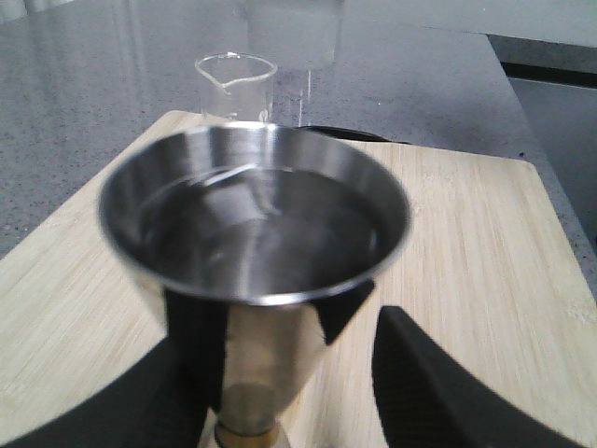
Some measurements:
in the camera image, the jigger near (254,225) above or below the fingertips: above
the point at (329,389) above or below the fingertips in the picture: below
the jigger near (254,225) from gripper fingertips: 0.032 m
